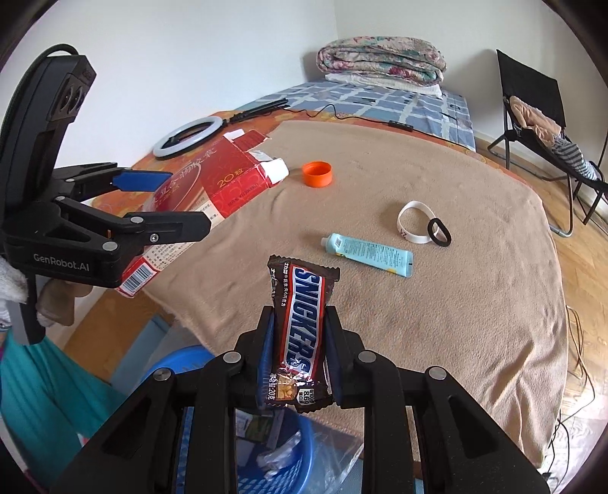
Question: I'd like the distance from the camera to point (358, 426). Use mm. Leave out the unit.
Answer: 150

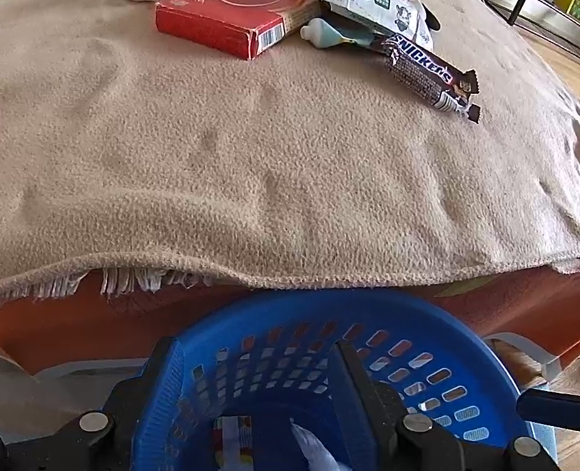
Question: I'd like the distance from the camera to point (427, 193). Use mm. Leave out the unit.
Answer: 182

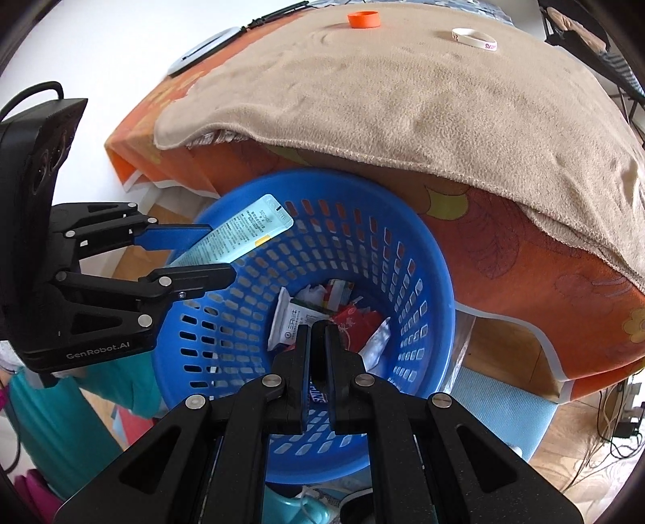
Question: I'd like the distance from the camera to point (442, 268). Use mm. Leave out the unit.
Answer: 139

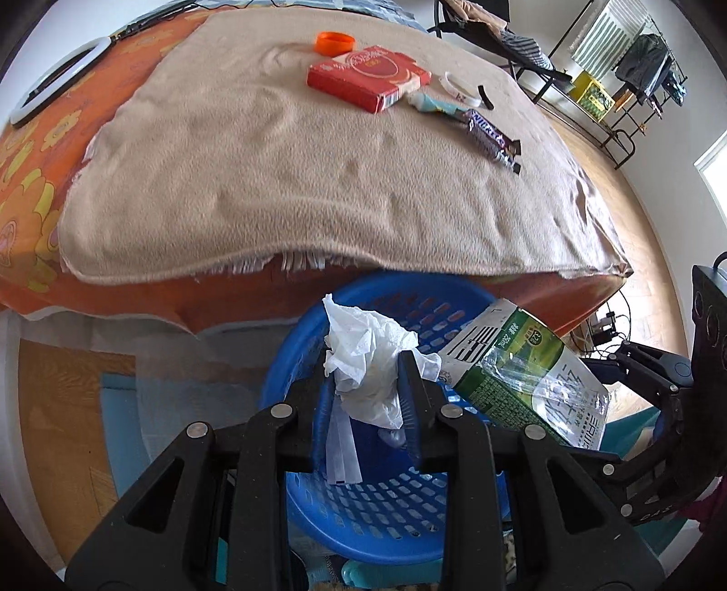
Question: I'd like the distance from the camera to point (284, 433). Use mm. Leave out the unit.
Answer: 69

